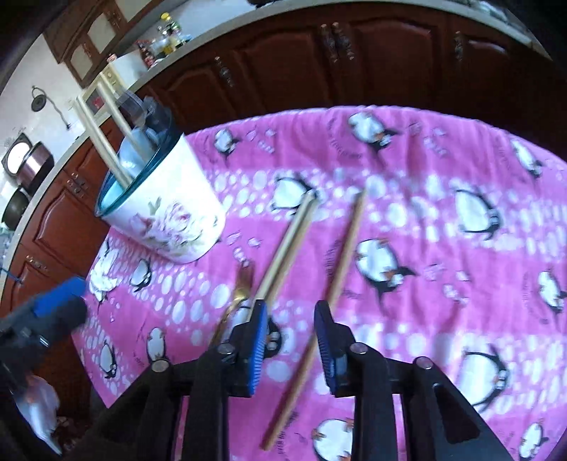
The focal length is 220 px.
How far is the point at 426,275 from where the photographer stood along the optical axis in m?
0.14

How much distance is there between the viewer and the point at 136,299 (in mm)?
232

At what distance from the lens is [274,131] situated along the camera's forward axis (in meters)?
0.23

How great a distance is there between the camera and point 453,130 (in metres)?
0.14

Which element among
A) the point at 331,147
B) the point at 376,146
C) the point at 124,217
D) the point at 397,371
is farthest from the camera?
the point at 331,147

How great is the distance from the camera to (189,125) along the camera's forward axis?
33.44 inches

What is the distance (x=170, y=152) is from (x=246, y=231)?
0.11 meters

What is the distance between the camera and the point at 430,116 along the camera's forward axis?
15.6 centimetres

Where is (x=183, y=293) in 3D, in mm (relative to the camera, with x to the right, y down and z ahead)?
(-108, 44, 210)

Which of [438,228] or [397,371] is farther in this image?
[438,228]

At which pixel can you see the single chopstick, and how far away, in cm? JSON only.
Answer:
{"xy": [340, 280], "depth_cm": 16.5}

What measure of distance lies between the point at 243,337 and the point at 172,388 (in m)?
0.04

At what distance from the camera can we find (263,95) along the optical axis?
0.69 m

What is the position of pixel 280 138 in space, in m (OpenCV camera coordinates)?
(-0.007, -0.135, 0.234)

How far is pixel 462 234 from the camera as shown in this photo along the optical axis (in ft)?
0.47

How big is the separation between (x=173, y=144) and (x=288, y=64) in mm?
694

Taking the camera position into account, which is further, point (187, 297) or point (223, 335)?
point (187, 297)

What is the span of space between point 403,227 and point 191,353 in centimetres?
22.0
